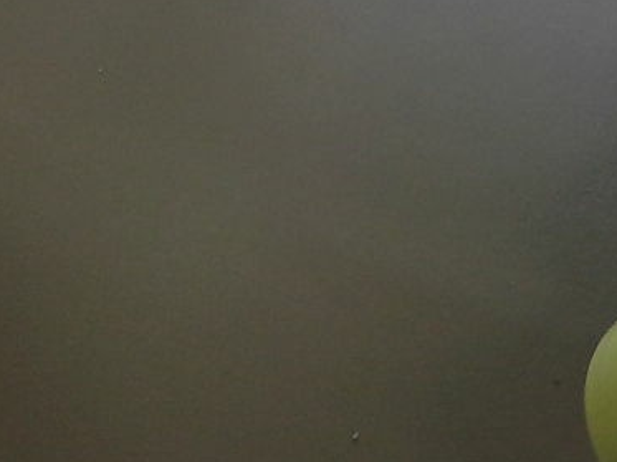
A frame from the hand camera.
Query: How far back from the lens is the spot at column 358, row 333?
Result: Around 31.5 cm.
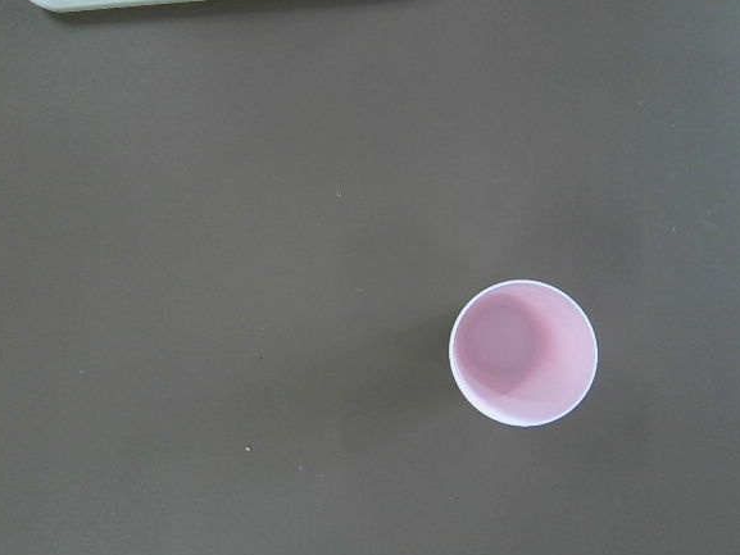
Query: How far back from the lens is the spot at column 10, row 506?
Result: Around 40.6 cm.
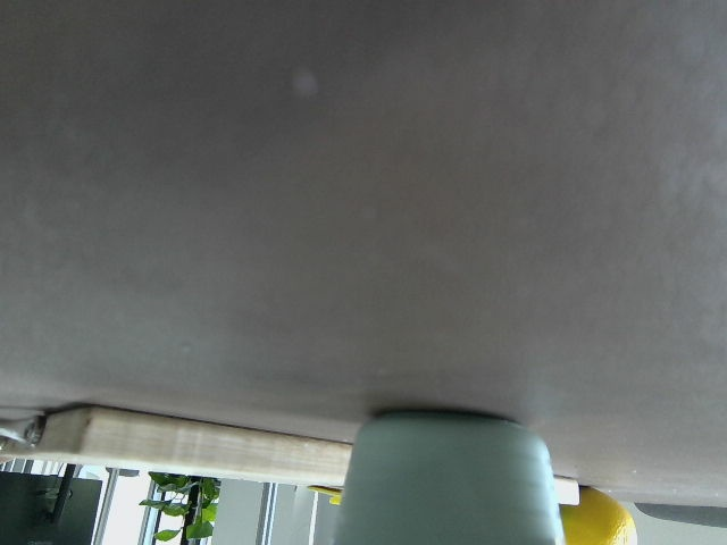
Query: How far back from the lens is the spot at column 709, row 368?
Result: Around 8.6 cm.
